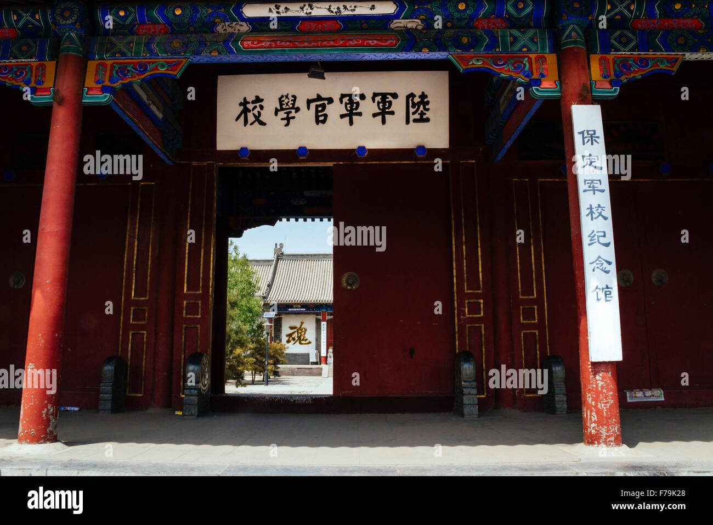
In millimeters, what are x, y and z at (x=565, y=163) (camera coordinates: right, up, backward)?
(2813, 1327, -6559)

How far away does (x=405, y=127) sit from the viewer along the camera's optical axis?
6.52m

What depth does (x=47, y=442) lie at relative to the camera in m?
4.07

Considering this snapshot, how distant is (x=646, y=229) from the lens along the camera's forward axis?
650cm

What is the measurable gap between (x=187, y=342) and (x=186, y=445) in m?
2.30

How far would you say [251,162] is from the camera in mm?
6645

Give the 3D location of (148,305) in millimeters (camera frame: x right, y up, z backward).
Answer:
(-2744, -568, -6414)

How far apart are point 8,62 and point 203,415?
423 centimetres

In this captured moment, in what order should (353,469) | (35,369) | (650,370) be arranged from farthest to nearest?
(650,370) > (35,369) > (353,469)

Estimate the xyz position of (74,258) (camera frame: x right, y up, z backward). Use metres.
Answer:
(-3.81, 0.06, -6.59)

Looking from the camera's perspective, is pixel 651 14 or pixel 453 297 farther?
pixel 453 297

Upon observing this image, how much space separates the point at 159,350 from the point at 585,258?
514 centimetres

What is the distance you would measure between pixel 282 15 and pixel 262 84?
202cm

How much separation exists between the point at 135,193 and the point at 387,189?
11.3ft

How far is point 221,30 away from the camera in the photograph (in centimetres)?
472

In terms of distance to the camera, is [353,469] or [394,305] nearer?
[353,469]

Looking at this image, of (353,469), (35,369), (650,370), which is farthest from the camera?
(650,370)

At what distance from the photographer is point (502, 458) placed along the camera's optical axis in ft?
12.2

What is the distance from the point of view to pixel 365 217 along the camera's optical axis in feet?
21.9

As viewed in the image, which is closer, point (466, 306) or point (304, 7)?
point (304, 7)

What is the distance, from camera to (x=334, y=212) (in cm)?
659

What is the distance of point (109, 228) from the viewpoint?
661cm

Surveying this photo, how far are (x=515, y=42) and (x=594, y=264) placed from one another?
86.6 inches
